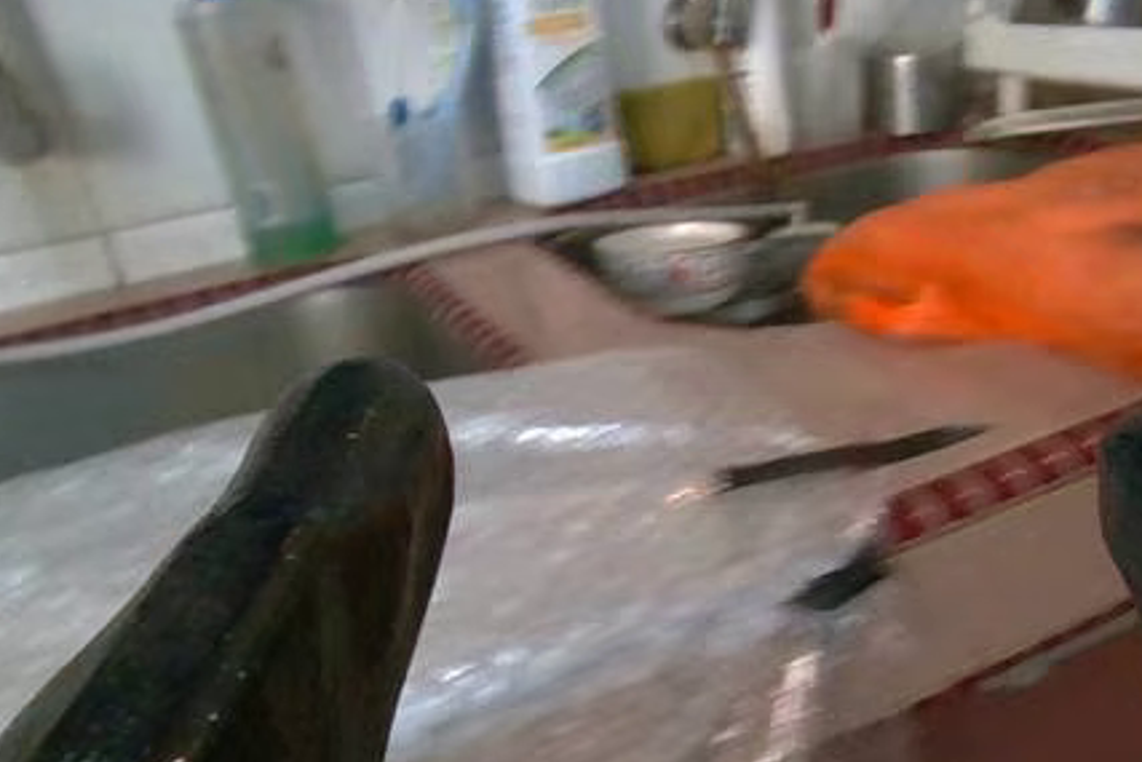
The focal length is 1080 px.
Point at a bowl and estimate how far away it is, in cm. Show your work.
Position in the image: (680, 268)
Endpoints: (605, 275), (746, 263)
Size in the image = sqrt((746 - 605)**2 + (275 - 263)**2) = 142 px
Actual size ~ 8.8 cm
Distance = focal length * actual size / size in the image = 1080 * 8.8 / 142 = 66.9 cm
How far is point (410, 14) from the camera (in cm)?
68.2
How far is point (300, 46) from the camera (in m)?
0.707
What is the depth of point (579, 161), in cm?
74.5
